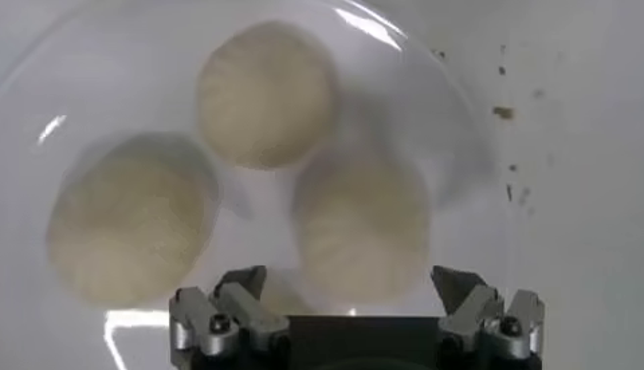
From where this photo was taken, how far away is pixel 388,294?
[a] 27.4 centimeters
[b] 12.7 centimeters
a
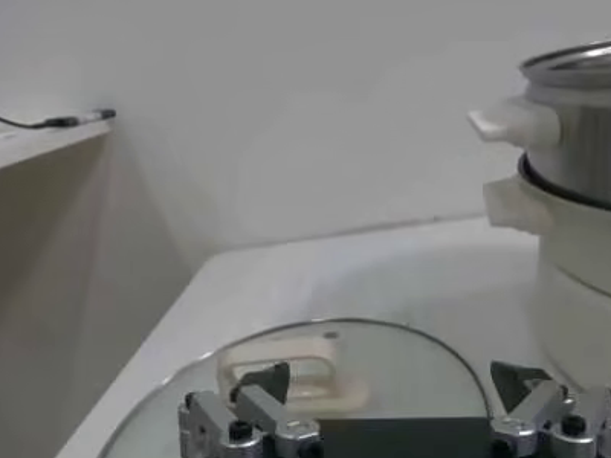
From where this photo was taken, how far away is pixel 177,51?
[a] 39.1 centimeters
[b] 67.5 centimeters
b
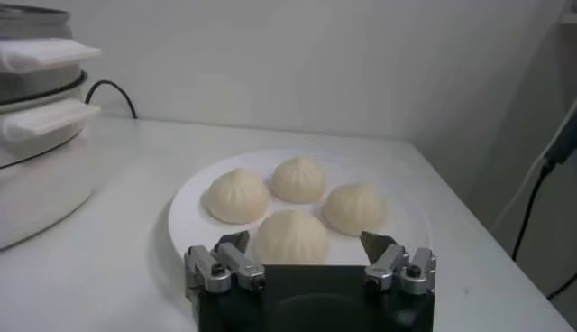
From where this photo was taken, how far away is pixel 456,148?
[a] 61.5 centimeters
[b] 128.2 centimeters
a
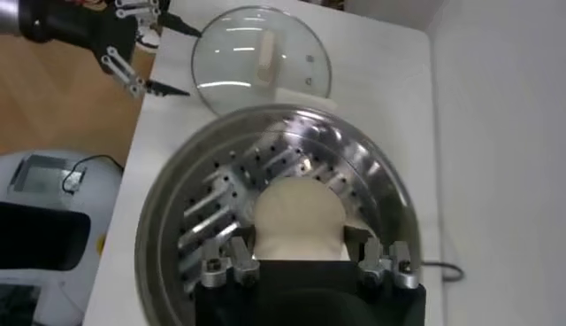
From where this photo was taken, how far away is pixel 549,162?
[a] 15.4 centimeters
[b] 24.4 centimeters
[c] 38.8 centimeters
c
